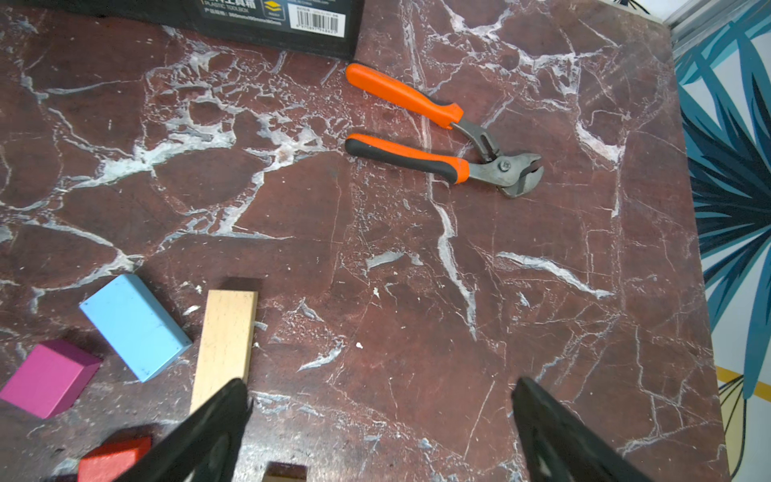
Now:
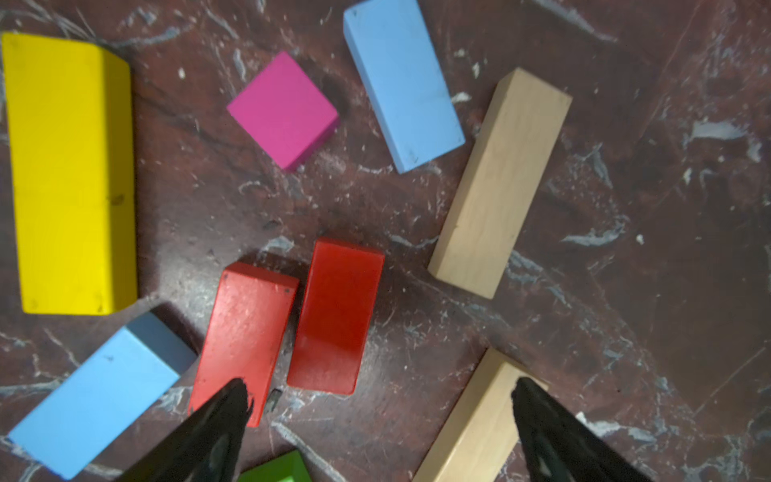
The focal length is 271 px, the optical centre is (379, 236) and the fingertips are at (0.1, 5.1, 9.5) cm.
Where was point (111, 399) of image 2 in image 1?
out of view
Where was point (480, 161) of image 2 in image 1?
[199, 353]
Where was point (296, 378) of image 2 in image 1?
out of view
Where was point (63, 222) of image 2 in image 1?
out of view
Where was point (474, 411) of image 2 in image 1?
out of view
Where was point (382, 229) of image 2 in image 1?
[150, 419]
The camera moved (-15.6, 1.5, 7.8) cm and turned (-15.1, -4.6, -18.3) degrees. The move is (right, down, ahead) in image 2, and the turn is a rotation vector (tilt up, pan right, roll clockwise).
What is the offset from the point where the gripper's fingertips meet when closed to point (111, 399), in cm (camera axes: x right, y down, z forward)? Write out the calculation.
Same point in image 1: out of view, so can't triangulate
Estimated depth ≈ 10.8 cm
Right of the camera ≈ -10.7 cm
Down from the camera ≈ 6.1 cm
Offset = (right, down, depth) - fingertips = (-10.7, 6.1, 10.8) - (0.1, 5.1, 9.5) = (-10.8, 1.0, 1.3) cm
Between the fingers? no
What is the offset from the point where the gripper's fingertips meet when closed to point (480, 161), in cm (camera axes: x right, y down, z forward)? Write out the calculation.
Same point in image 1: (199, 353)
Lens distortion: small
Corrected for the turn = (199, 353) rotated by (15.1, 4.6, 18.3) degrees = (222, 221)
Disparity in x = 222 - 480 = -258 px
Pixels from centre = 222 - 379 = -157 px
Depth = (focal length · move right - pixels from centre · move ahead) / disparity = (271 · (-15.6) - (-157) · 7.8) / (-258) = (-4227.6 - (-1224.6)) / (-258) = -3003 / (-258) = 11.6 cm
Right of the camera ≈ 4.3 cm
Down from the camera ≈ -3.0 cm
Offset = (right, down, depth) - fingertips = (4.3, -3.0, 11.6) - (0.1, 5.1, 9.5) = (4.2, -8.1, 2.1) cm
Between the fingers? no
